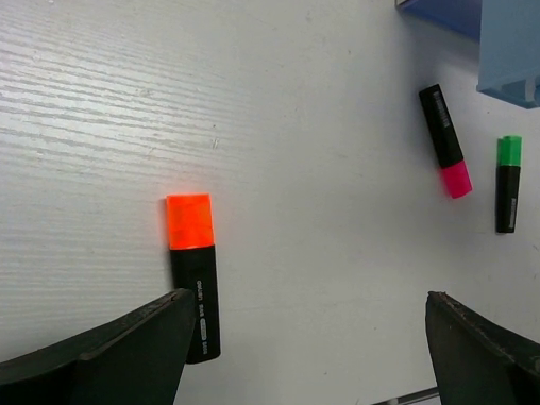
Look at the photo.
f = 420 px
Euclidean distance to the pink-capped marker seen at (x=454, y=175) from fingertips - 28.9 cm
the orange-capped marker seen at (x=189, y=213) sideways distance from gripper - 7.4 cm left
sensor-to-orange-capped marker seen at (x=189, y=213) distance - 24.8 cm
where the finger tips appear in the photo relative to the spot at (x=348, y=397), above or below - above
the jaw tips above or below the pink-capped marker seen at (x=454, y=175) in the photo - below
